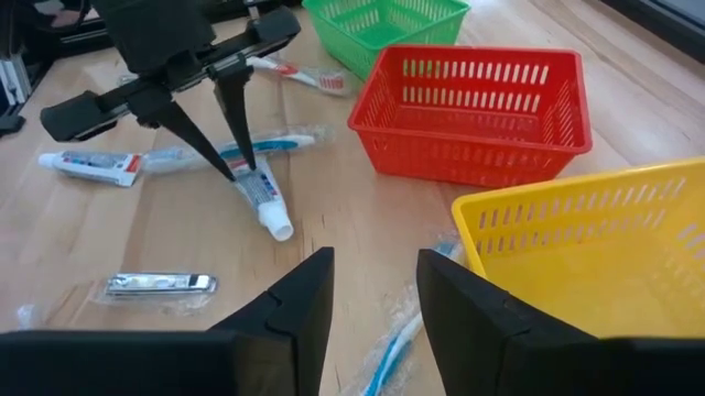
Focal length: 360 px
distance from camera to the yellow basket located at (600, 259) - 0.22 metres
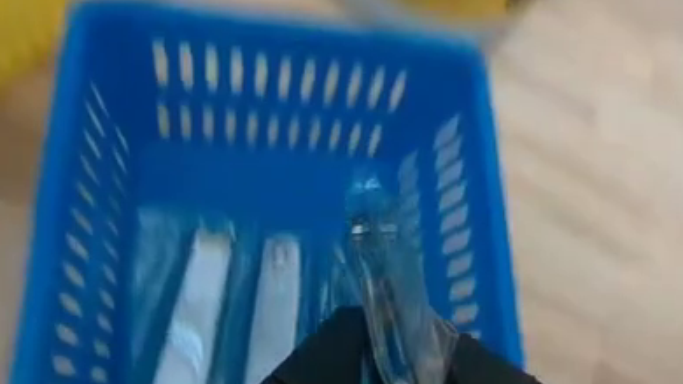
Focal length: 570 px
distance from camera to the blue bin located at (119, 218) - 0.17 metres
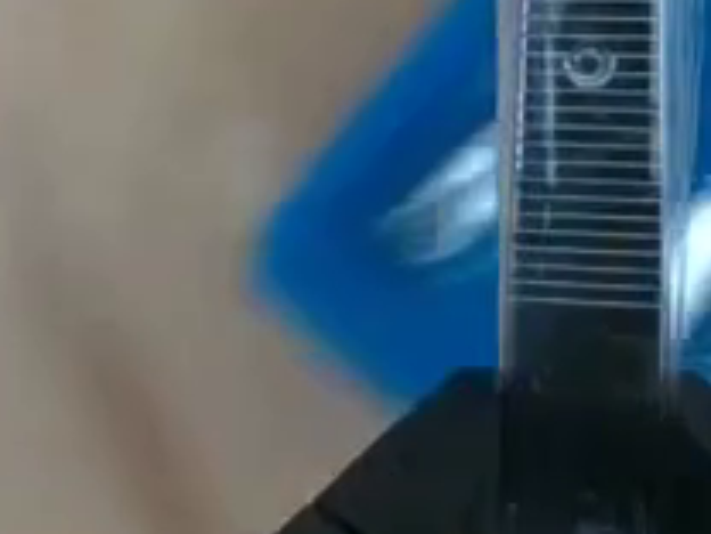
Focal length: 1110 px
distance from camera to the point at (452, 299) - 0.23 metres
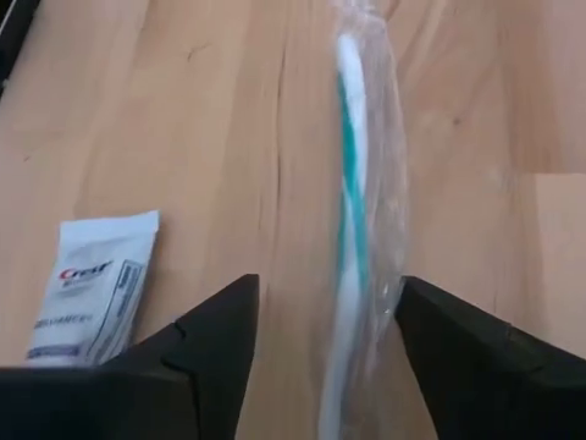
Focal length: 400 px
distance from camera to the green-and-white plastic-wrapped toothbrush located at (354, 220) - 0.11 metres
